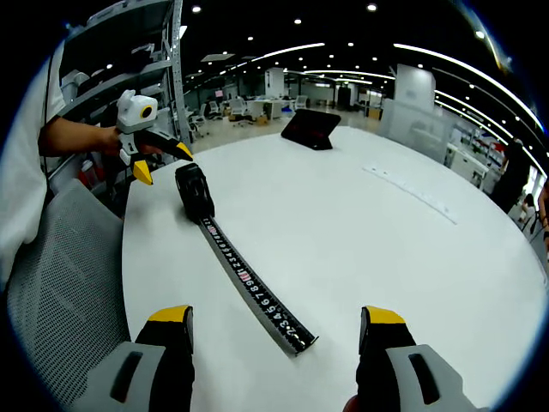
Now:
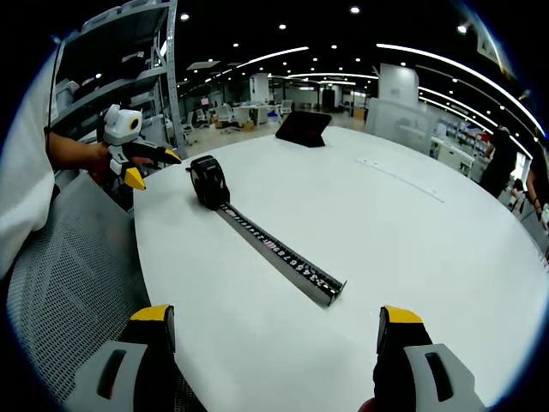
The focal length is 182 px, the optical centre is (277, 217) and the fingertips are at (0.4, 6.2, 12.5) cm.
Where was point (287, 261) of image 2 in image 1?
[259, 300]
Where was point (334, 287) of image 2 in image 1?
[305, 339]
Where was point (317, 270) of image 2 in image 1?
[290, 316]
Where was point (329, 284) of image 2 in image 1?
[299, 334]
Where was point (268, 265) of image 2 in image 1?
[239, 299]
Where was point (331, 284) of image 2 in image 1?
[302, 335]
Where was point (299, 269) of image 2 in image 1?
[270, 311]
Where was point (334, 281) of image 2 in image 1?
[306, 332]
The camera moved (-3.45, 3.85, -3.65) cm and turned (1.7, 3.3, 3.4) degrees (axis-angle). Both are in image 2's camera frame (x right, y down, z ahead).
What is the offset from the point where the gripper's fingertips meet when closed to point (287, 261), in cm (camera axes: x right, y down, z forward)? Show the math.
Match in image 1: (259, 300)
Lens distortion: too large to triangulate
Estimated depth ≈ 20.3 cm
Right of the camera = (x - centre x) × depth / focal length = (287 - 277) × 20.3 / 182 = 1.1 cm
Down from the camera = (y - centre y) × depth / focal length = (261 - 217) × 20.3 / 182 = 4.9 cm
From the fingertips = (right, down, depth) - fingertips = (1.1, 4.9, 20.3) - (0.4, 6.2, 12.5) = (0.7, -1.3, 7.8) cm
Between the fingers? no
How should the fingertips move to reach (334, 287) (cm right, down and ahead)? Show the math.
Match in image 1: (305, 339)
Lens distortion: too large to triangulate
Estimated depth ≈ 16.9 cm
Right of the camera ≈ 5.9 cm
Down from the camera ≈ 7.2 cm
From the fingertips = (right, down, depth) - fingertips = (5.9, 7.2, 16.9) - (0.4, 6.2, 12.5) = (5.5, 1.0, 4.4) cm
Between the fingers? no
